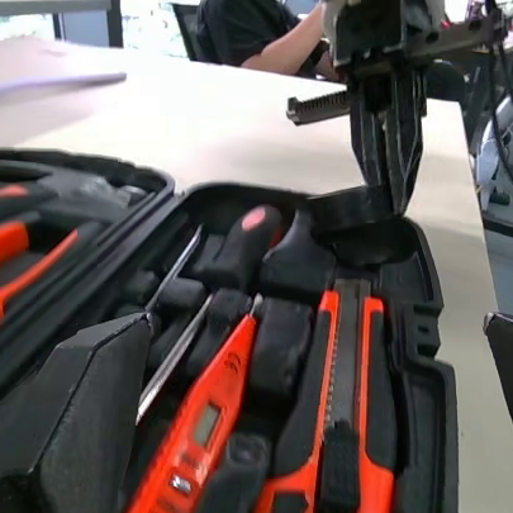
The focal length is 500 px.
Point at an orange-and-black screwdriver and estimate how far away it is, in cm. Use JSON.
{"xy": [323, 507], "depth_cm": 14.1}
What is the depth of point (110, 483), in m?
0.076
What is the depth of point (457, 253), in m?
0.313
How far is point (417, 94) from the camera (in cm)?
26.0
